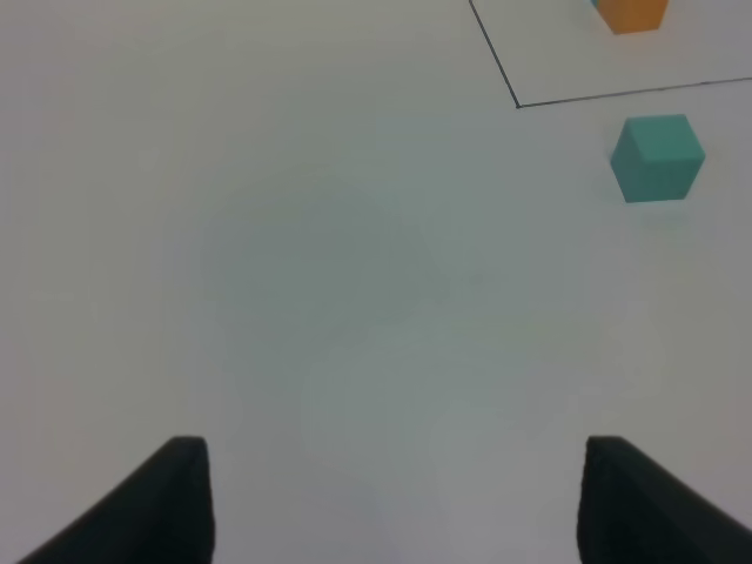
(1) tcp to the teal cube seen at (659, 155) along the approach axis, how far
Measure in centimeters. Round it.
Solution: 35 cm
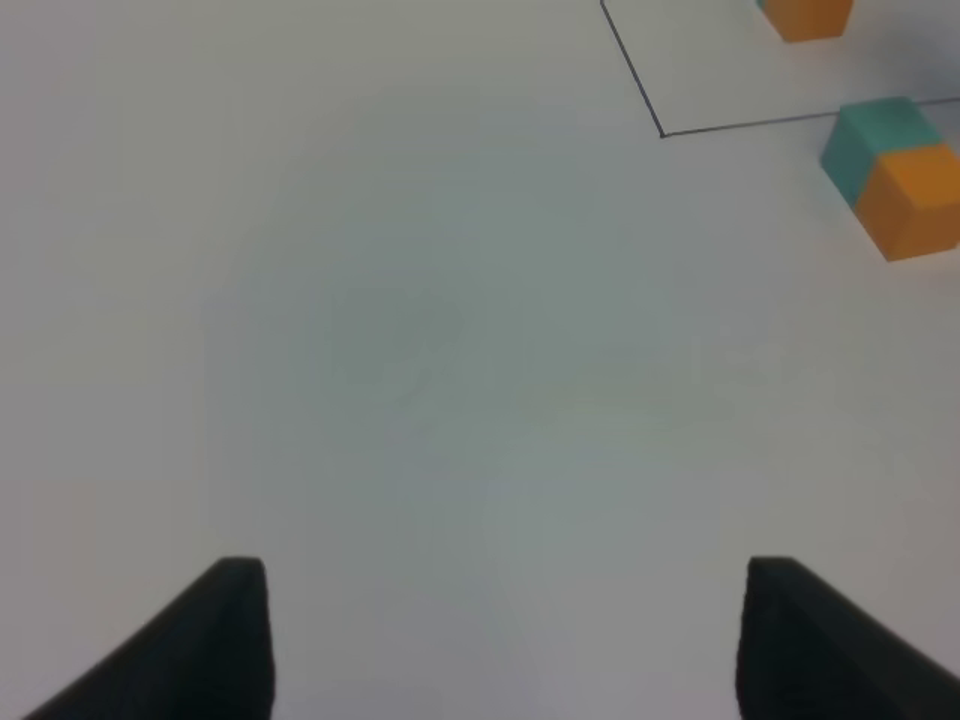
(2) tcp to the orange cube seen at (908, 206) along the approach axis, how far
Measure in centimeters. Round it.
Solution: 35 cm
